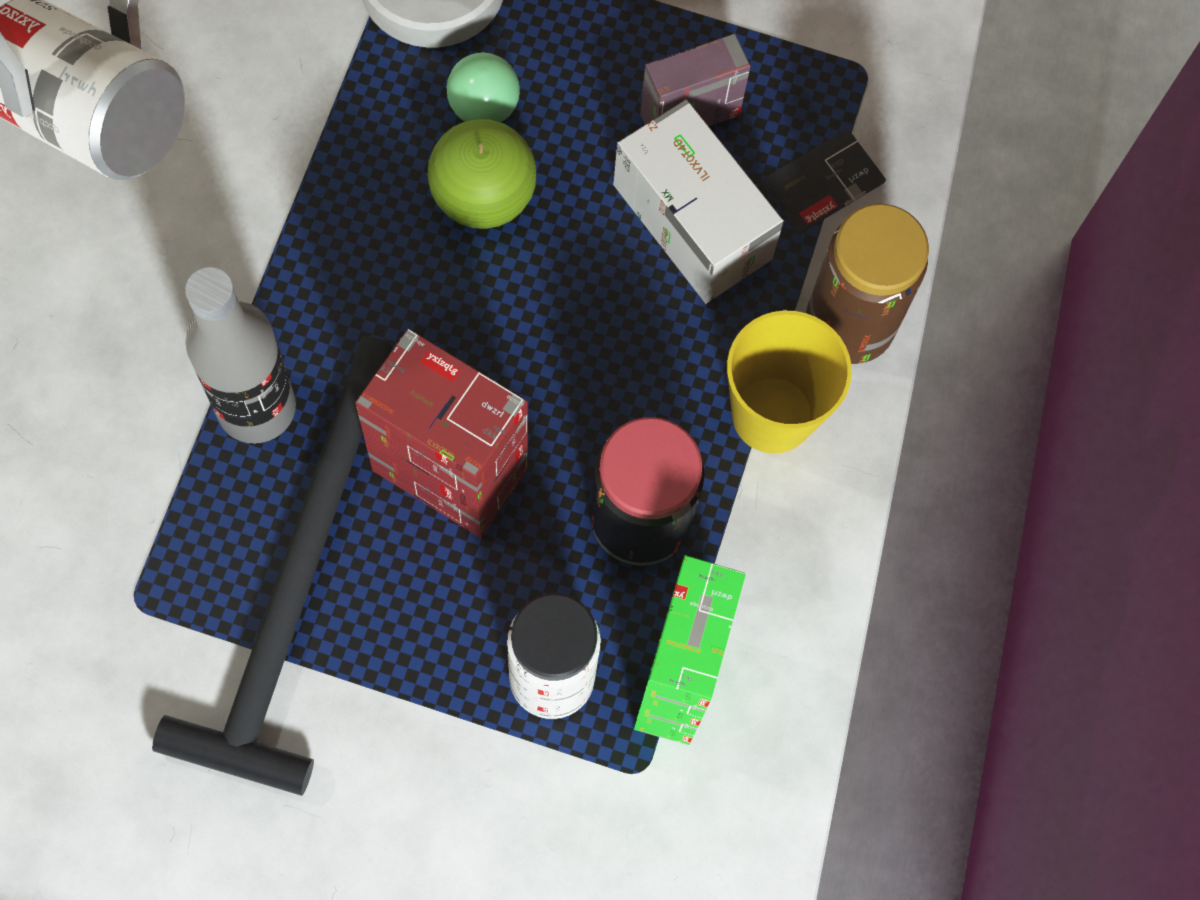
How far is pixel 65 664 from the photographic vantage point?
1.438 m

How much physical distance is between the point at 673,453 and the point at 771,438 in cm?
11.6

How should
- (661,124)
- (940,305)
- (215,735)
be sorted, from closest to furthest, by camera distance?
(215,735) → (661,124) → (940,305)

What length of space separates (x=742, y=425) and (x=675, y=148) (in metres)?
0.215

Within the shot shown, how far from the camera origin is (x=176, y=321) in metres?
1.520

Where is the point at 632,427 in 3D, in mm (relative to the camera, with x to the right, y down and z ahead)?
(22, -15, 1364)

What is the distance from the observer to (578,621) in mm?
1309

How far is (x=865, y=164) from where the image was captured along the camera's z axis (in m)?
1.577

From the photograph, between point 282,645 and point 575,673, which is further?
point 282,645

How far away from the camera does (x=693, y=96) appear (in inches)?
59.85

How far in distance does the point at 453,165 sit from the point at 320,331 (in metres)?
0.163

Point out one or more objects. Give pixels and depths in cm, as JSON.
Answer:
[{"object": "box", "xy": [698, 81], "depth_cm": 150.3}, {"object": "jar", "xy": [646, 491], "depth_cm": 135.0}]

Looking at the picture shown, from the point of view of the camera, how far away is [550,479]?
1491 millimetres

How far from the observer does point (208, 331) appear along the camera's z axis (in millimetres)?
1313

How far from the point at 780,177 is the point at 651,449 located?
0.320 meters

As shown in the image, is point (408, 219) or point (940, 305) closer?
point (408, 219)

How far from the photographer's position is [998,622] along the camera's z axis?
7.433 feet

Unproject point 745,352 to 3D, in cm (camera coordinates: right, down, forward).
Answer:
(10.6, -7.1, 145.4)
